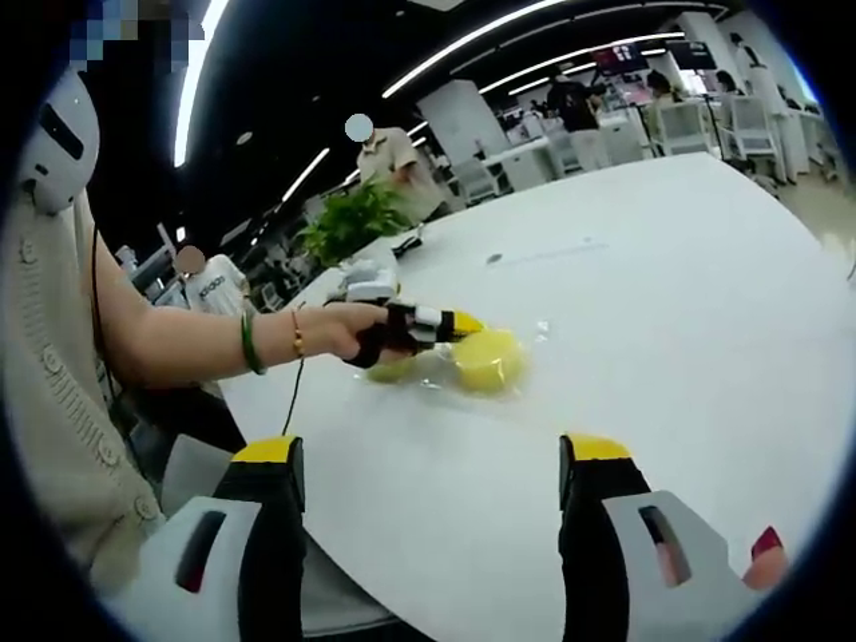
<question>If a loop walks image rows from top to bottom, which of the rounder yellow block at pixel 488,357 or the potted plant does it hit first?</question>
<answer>The potted plant.</answer>
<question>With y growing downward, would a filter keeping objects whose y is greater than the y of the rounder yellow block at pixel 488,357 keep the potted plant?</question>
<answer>No.</answer>
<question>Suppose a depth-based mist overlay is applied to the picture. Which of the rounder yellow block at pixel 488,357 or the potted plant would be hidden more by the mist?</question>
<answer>The potted plant.</answer>
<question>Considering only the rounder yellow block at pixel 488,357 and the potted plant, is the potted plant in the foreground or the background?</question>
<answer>The background.</answer>
